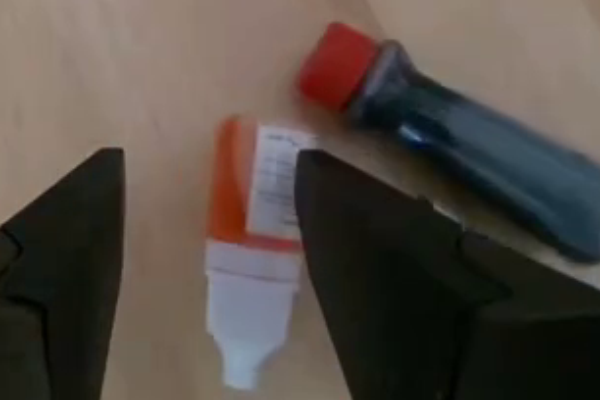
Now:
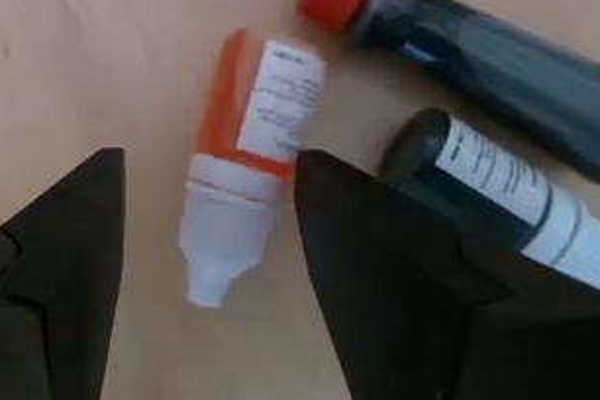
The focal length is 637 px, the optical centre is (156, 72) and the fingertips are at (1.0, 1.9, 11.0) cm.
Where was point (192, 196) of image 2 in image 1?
[212, 283]
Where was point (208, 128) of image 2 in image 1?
[216, 213]
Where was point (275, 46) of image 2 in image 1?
[270, 130]
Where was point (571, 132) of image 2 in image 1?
[550, 215]
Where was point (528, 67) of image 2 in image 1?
[512, 152]
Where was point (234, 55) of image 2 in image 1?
[230, 142]
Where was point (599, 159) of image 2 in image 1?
[576, 243]
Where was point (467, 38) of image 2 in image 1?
[456, 122]
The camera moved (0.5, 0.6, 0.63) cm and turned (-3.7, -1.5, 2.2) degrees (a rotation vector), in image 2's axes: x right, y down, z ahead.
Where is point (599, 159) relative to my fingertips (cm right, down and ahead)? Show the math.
Same point in image 1: (576, 243)
Lens distortion: small
Corrected for the turn = (576, 243) rotated by (3.7, 1.5, -2.2) degrees = (600, 186)
Parallax in y = 186 - 159 = 27 px
Pixels from centre = 186 - 72 = 114 px
Depth = (focal length · move down - pixels from centre · move ahead) / parallax = (637 · 0.6 - 114 · 0.63) / 27 = (382.2 - 71.82) / 27 = 310.38 / 27 = 11.5 cm
Right of the camera = (x - centre x) · depth / focal length = (599 - 156) · 11.5 / 637 = 8.0 cm
Down from the camera = (y - centre y) · depth / focal length = (159 - 72) · 11.5 / 637 = 1.6 cm
From the fingertips = (right, down, depth) - fingertips = (8.0, 1.6, 11.5) - (1.0, 1.9, 11.0) = (7.0, -0.3, 0.5) cm
Between the fingers? no
